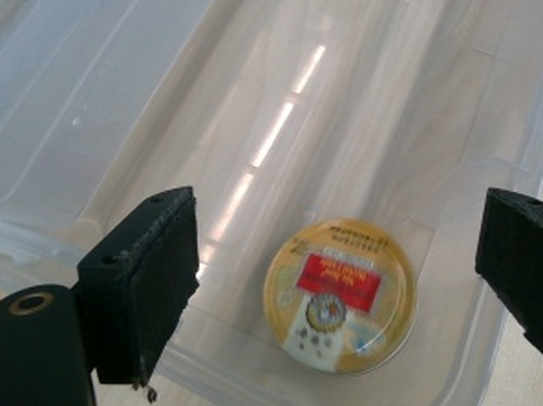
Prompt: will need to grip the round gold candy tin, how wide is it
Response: 0.072 m

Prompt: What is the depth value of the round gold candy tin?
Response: 0.186 m

